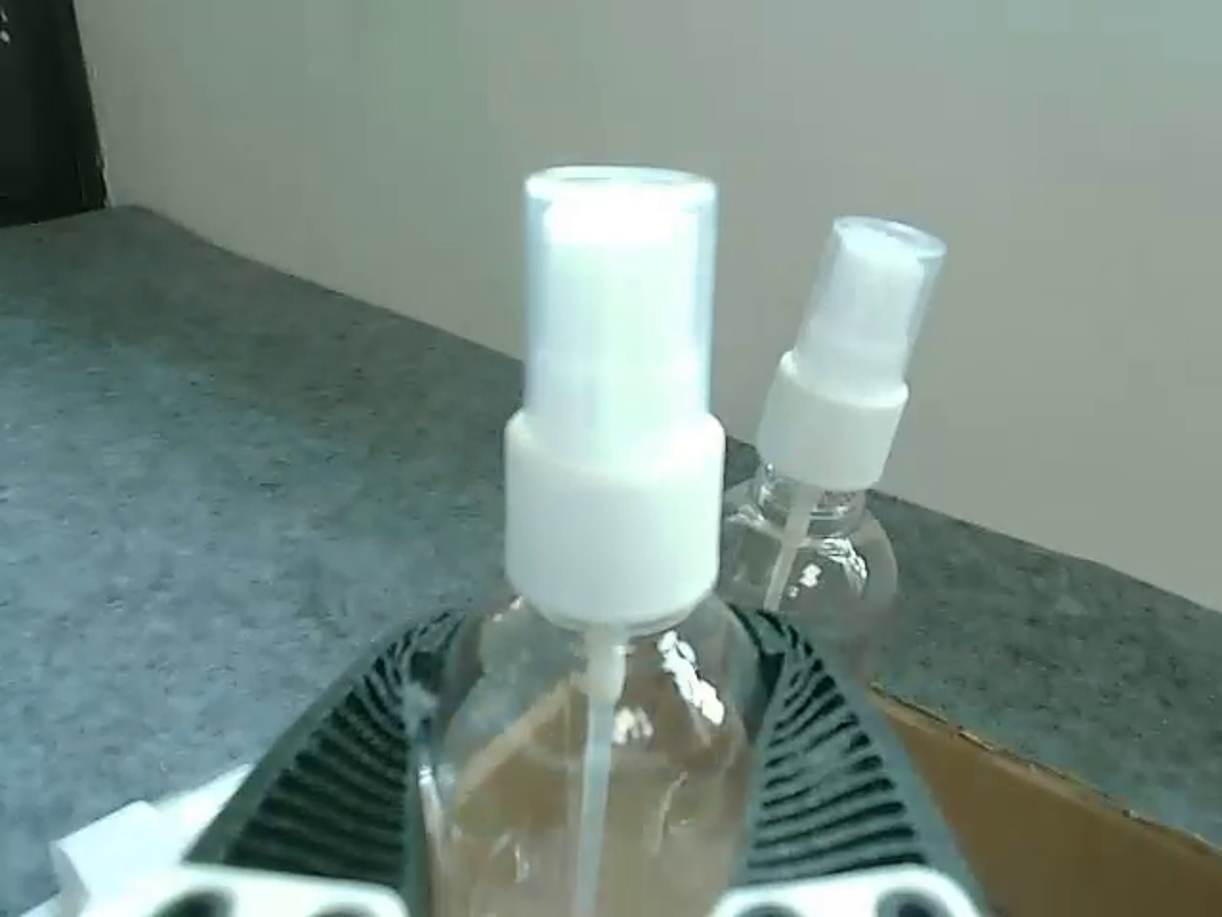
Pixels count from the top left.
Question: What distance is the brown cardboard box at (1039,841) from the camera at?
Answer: Approximately 18.2 centimetres.

